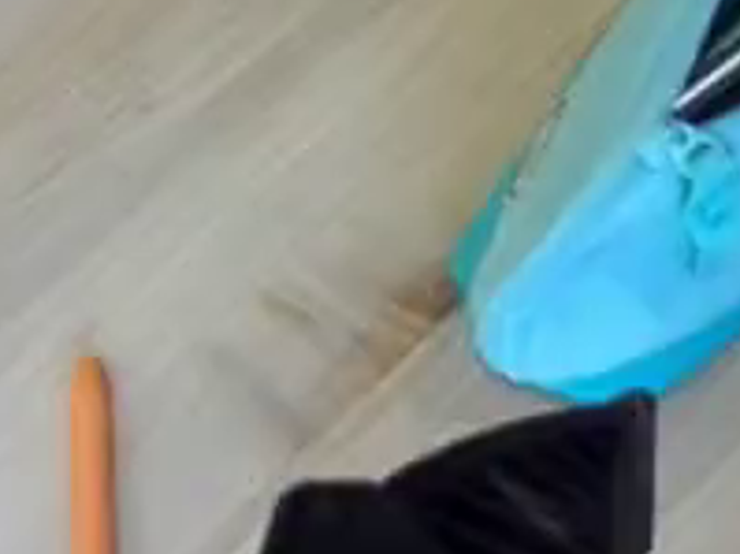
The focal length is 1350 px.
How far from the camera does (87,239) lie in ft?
1.459

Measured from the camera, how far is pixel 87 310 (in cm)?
43.8

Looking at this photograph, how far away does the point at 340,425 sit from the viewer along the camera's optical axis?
1.375 feet

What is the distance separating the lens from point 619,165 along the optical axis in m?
0.337

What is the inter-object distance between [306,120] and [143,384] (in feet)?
0.319

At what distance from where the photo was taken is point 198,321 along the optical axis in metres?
0.433

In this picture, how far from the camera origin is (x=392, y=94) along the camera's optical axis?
45.0 cm

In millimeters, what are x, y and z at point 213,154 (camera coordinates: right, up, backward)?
(-47, 38, -449)

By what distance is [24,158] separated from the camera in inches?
17.91

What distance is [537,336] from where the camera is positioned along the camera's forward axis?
1.230 ft

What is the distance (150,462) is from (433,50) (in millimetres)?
158

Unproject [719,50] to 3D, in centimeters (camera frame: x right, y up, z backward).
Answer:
(10.4, 6.9, -39.8)

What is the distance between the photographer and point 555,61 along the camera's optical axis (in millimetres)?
448

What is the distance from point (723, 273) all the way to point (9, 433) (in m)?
0.215

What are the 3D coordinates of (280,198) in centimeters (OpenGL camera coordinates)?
(-2.6, 2.4, -44.2)
